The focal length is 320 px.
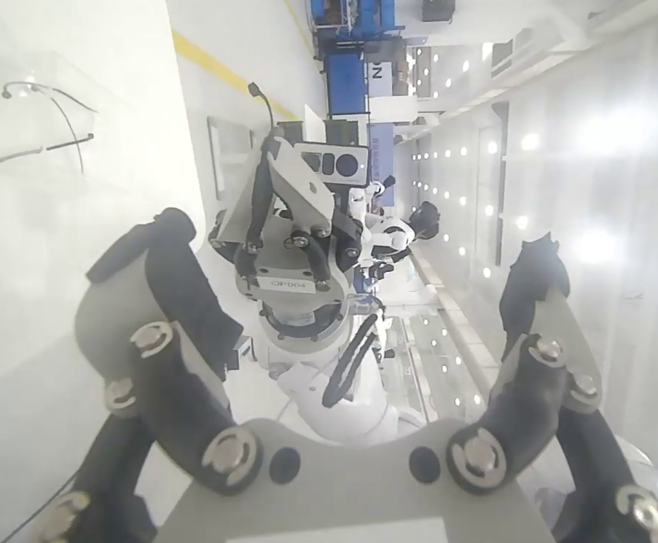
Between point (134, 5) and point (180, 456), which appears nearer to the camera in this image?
point (180, 456)

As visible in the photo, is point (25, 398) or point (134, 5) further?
point (25, 398)

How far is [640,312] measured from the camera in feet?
12.453

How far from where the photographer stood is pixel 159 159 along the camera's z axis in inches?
18.13

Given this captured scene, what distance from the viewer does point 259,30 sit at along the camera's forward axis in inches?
108.16

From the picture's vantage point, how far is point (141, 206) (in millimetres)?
426

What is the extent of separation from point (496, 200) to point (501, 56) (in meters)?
2.643

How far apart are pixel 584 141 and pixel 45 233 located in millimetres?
5983

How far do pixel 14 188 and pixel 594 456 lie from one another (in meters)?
0.388

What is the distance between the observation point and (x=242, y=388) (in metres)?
2.485

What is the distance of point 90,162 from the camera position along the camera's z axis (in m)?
0.350

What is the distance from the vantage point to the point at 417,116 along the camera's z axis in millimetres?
6476

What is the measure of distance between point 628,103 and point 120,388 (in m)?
5.847

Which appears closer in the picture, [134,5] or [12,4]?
[12,4]

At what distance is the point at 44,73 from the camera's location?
11.72 inches

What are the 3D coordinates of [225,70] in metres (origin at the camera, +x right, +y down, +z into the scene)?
(-0.693, -1.385, 2.143)

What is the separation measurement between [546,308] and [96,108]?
0.447 m

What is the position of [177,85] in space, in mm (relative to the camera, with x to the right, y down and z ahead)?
(-230, -290, 495)

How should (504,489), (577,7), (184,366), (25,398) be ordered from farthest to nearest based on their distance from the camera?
(577,7) > (25,398) > (184,366) > (504,489)

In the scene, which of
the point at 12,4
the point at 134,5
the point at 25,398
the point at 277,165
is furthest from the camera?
the point at 25,398

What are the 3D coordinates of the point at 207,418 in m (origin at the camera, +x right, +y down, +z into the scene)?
(-0.025, 0.031, 0.078)

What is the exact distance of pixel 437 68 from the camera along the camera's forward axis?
247.73 inches

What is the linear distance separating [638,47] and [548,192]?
2.167 metres
